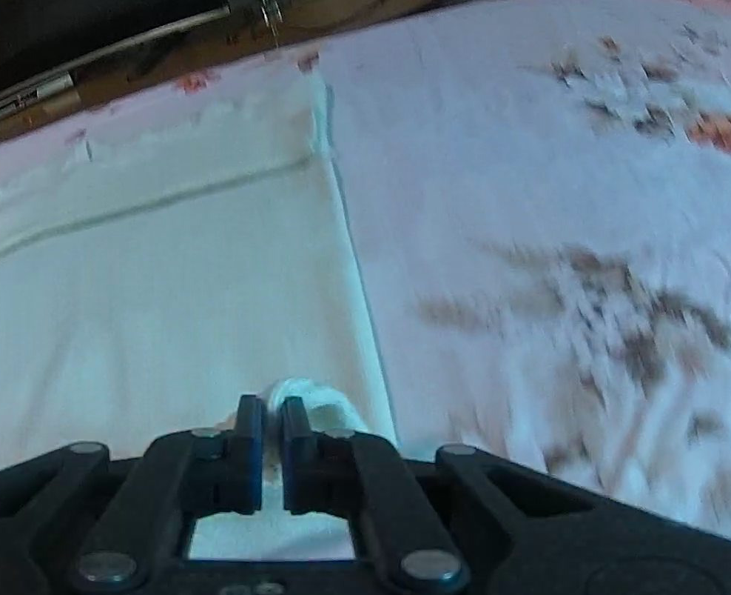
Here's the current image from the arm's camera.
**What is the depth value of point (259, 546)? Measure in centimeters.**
18.9 cm.

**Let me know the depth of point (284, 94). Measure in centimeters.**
53.1 cm.

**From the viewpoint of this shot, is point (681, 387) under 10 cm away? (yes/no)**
No.

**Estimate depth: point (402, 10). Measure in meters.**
0.974 m.

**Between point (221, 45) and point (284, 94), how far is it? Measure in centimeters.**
60.6 cm.

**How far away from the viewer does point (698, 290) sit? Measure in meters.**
0.271 m.

